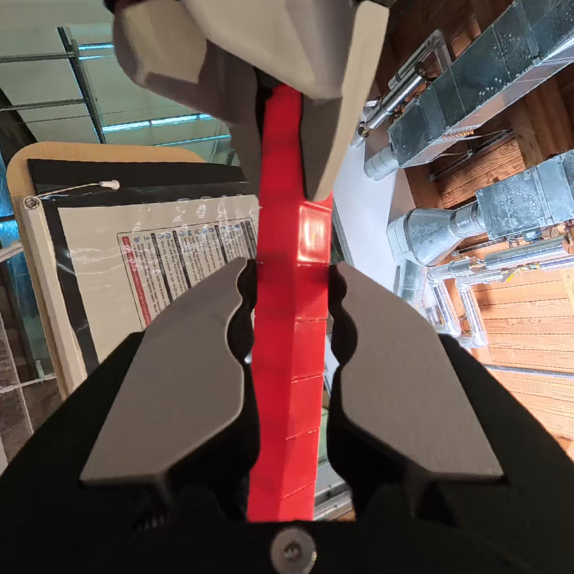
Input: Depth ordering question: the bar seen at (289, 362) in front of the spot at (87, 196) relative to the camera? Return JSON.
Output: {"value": true}
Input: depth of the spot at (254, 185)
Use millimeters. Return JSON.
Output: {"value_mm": 152}
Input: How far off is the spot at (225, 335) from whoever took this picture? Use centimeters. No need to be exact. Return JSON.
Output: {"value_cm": 9}
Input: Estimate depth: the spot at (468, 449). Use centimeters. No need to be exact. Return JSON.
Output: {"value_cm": 7}
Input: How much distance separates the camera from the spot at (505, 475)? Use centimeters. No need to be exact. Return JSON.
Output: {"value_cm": 6}
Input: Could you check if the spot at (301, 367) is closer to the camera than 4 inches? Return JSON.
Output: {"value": false}
